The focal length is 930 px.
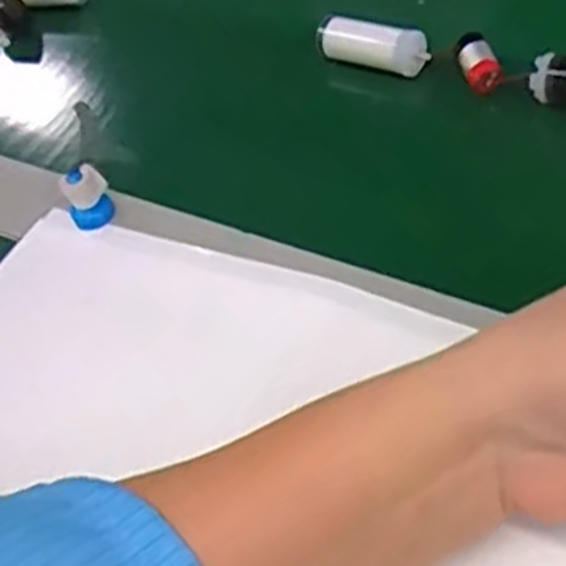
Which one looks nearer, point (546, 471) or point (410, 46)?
point (546, 471)

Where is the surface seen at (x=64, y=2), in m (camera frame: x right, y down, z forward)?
(-0.130, -0.167, 0.558)

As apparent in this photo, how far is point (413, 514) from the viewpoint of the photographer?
255 mm

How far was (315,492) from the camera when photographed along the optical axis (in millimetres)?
253

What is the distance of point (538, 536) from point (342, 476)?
6.6 centimetres

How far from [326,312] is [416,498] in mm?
112

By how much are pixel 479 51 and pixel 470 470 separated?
0.755 ft

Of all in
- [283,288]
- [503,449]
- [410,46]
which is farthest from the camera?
[410,46]

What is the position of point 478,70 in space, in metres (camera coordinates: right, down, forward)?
(0.088, -0.096, 0.412)

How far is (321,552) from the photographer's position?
0.25m

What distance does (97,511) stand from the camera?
0.26 m

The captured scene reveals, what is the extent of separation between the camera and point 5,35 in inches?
21.81

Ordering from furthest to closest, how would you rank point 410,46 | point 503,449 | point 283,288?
point 410,46, point 283,288, point 503,449

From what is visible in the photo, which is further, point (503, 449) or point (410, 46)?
point (410, 46)

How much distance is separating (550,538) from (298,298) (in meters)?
0.13

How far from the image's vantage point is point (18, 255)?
1.377ft

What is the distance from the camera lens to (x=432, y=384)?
25.3cm

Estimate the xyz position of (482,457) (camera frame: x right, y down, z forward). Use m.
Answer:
(0.055, 0.048, 0.252)

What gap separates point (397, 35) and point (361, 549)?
264 mm

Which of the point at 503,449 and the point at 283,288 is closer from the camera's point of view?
the point at 503,449

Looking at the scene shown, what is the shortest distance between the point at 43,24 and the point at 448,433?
40.5 cm

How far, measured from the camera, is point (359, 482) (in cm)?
25.3

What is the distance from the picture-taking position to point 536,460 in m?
0.25
